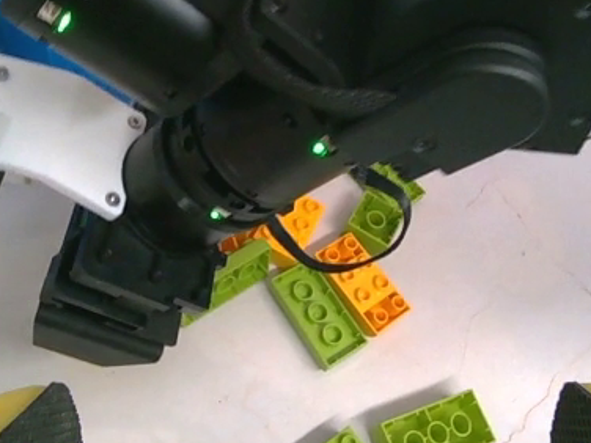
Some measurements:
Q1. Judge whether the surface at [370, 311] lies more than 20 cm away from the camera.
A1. Yes

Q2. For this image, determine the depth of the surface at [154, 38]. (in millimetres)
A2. 167 mm

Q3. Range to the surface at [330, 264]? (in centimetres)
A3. 35.9 cm

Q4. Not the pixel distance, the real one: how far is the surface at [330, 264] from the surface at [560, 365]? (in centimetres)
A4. 18.3 cm

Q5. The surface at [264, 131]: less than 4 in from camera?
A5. No

